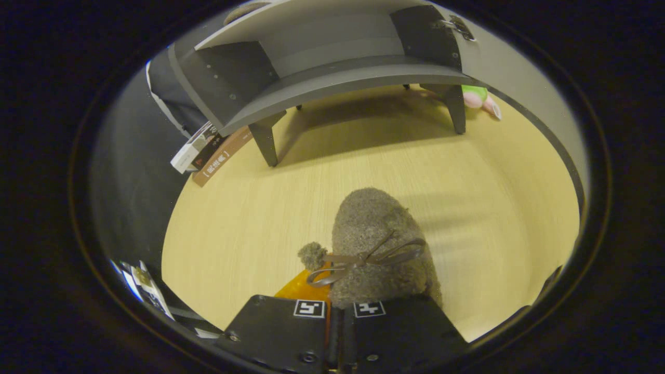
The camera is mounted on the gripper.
Input: Depth reading at the grey shoe cabinet at [332, 77]? (Unit: metres) Digits only.
Output: 0.176
Input: Depth to the spot at pixel [215, 236], please. (Unit: metres) Digits only.
Output: 0.240
Input: Any idea how far the spot at pixel [265, 259] is from the grey shoe cabinet at [332, 77]? (Unit: metres) Digits only.
Output: 0.286
Input: is the spot at pixel [295, 97] more distant from the lens than the spot at pixel [333, 66]
True or false?
Output: False
Input: Determine the distance from the spot at pixel [295, 97] to the spot at pixel [254, 195]. (Unit: metres) Digits only.
Output: 0.194
Input: Relative to the camera, is the spot at pixel [254, 195] nearer than the spot at pixel [456, 279]? True or false?
Output: False
